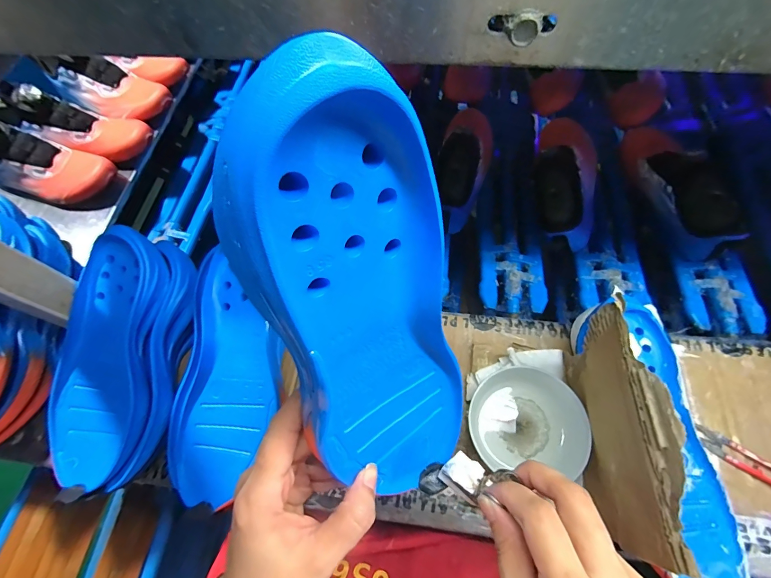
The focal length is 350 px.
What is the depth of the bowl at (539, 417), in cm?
36.0
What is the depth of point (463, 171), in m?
0.511
